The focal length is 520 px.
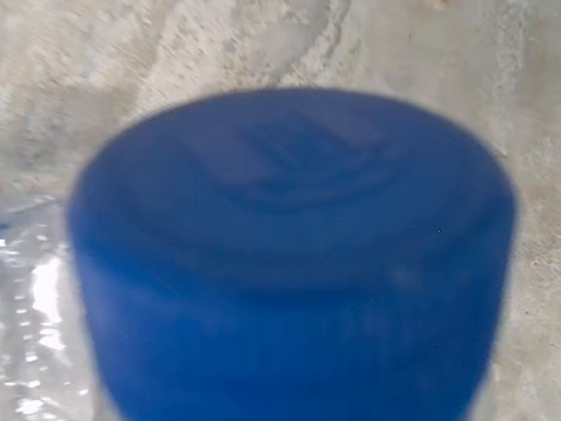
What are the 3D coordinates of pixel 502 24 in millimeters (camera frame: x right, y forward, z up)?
(82, 188, 65)

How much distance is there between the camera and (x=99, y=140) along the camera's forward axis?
0.186m

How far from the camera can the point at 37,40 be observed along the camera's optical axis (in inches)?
7.01

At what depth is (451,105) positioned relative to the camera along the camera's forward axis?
0.630ft

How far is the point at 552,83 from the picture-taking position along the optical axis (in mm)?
193

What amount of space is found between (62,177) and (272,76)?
0.082 metres

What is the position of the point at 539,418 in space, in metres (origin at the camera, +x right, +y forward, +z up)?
(0.107, 0.217, -0.080)

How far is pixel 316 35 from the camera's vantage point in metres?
0.184

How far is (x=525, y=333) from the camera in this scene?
210 millimetres

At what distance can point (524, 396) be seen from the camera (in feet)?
0.704

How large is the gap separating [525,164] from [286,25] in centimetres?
10.4

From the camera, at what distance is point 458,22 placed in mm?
187

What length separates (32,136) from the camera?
183mm

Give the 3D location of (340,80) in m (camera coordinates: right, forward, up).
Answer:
(0.022, 0.187, 0.045)
